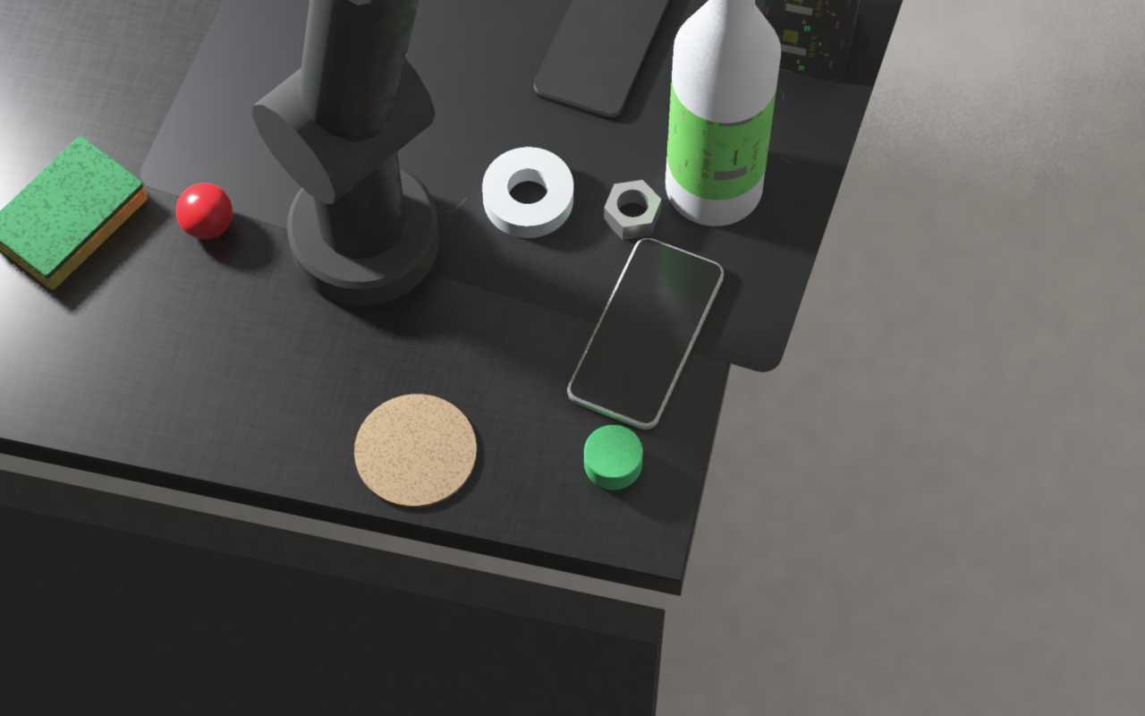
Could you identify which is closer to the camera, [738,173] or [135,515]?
[135,515]

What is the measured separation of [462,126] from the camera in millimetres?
1863

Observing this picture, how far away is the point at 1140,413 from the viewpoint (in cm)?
257.3

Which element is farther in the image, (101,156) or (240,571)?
(101,156)

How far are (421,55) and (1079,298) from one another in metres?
1.028

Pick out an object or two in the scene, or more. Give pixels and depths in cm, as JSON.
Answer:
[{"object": "cylinder", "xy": [613, 456], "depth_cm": 171.2}, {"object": "sponge", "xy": [68, 212], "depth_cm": 180.1}]

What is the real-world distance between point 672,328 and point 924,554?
0.820 metres

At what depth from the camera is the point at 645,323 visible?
177.6 centimetres

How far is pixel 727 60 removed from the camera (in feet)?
5.368

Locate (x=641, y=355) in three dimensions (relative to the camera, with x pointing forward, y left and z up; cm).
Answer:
(176.4, -5.2, 0.2)

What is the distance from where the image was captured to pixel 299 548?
4.167 feet

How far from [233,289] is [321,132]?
240mm

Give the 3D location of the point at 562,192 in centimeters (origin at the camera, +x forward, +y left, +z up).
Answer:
(181.4, 0.8, 12.7)

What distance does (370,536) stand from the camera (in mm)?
2513

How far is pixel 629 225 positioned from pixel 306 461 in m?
0.304

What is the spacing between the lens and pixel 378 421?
174.6cm

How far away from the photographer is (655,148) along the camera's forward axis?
1.853m

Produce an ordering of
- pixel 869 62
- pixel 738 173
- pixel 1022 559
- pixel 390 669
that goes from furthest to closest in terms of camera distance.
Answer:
pixel 1022 559 > pixel 869 62 > pixel 738 173 > pixel 390 669
